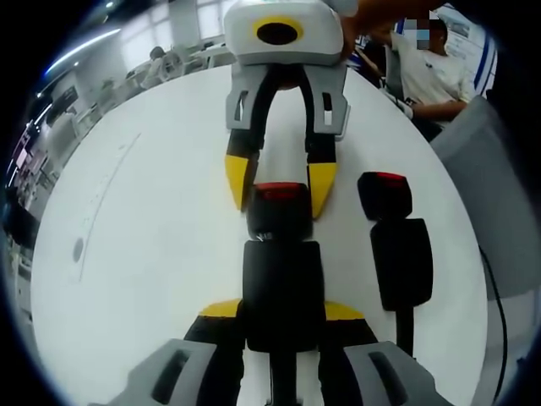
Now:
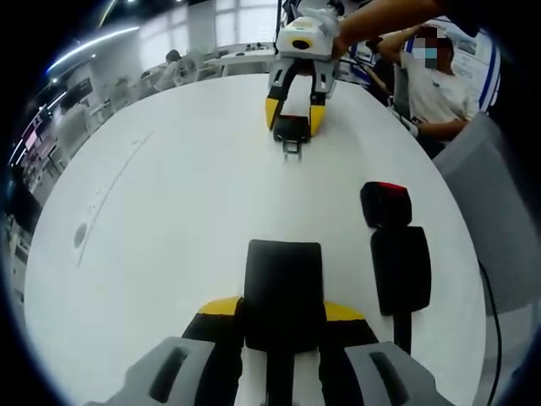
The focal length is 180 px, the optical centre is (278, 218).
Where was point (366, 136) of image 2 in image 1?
[361, 122]
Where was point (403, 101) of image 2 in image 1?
[396, 83]
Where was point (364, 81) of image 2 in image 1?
[355, 63]
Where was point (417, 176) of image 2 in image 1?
[415, 162]
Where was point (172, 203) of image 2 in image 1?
[165, 209]
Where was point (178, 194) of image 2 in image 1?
[170, 198]
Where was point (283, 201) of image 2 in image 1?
hidden
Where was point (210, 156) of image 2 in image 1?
[200, 155]
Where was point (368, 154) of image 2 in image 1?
[364, 141]
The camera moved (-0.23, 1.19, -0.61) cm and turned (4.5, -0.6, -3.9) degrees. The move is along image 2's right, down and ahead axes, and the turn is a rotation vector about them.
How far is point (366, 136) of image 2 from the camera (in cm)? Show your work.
Match in image 1: (361, 122)
Lens distortion: too large to triangulate
Depth ~ 27.2 cm
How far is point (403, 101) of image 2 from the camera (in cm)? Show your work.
Match in image 1: (396, 83)
Lens distortion: too large to triangulate
Depth ~ 65.3 cm
